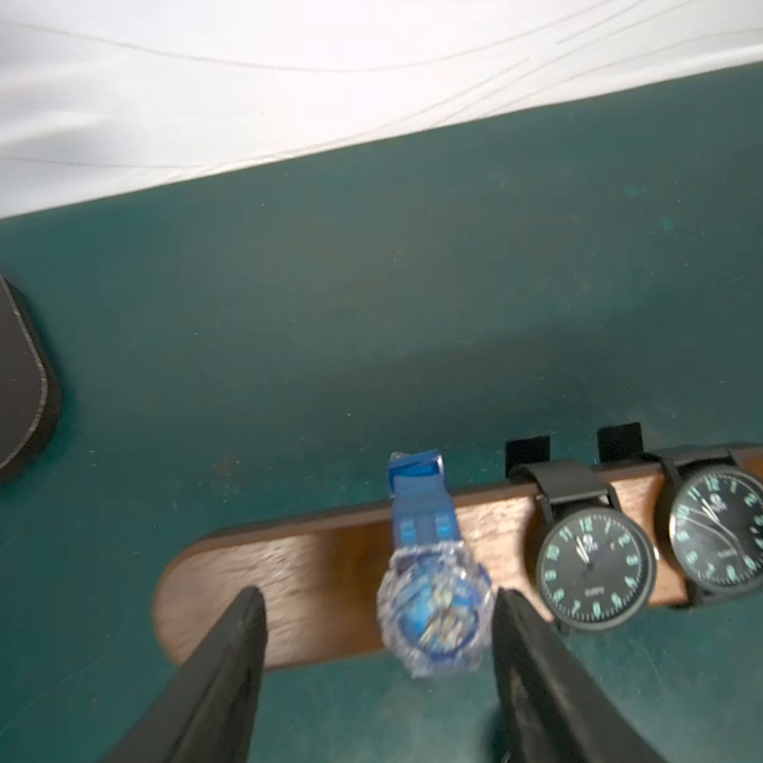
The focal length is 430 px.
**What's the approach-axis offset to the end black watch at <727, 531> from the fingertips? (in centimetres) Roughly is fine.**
Roughly 4 centimetres ahead of the tips.

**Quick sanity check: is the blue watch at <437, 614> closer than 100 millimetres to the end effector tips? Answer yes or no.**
Yes.

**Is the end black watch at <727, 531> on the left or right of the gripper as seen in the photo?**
Right.

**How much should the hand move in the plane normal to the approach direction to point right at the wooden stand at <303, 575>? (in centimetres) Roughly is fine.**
To line the gripper up with the wooden stand at <303, 575> in its own frame, it should move 3 centimetres to the left and 4 centimetres down.

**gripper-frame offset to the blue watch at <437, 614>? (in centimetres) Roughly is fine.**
In the gripper frame, the offset from the fingertips to the blue watch at <437, 614> is 2 centimetres to the right, 4 centimetres down and 3 centimetres forward.

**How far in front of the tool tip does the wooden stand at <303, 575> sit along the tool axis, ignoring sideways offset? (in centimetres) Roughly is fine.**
The wooden stand at <303, 575>: 4 centimetres.

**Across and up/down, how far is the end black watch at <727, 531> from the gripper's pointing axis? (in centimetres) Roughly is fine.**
It's 12 centimetres to the right and 2 centimetres down.

